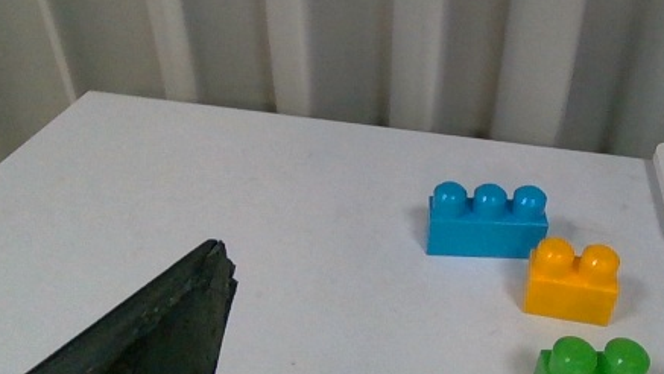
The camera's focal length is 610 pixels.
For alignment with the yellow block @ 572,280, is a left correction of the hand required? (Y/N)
N
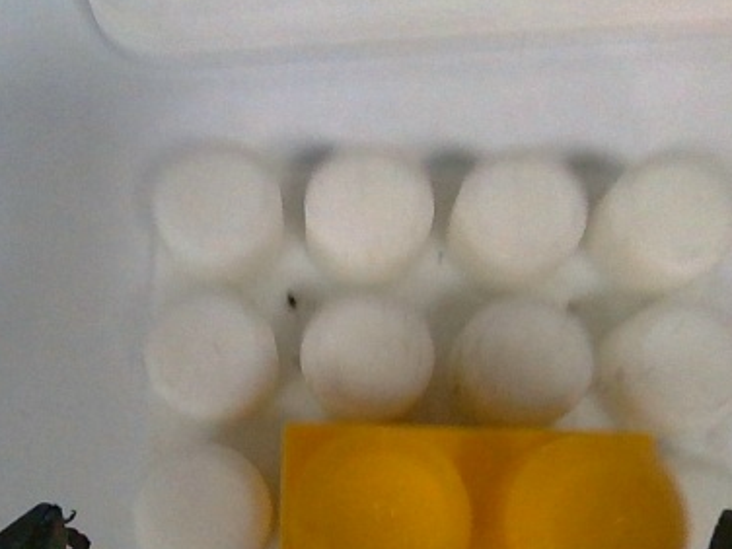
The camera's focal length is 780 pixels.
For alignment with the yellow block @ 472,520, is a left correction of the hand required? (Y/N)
N
